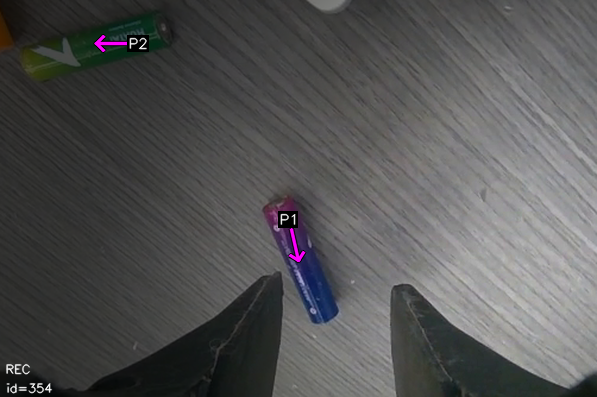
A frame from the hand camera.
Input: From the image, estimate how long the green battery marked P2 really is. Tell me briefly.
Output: close to 1.8 inches
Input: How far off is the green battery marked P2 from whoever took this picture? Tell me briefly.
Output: It's roughly 5.6 inches from the lens.
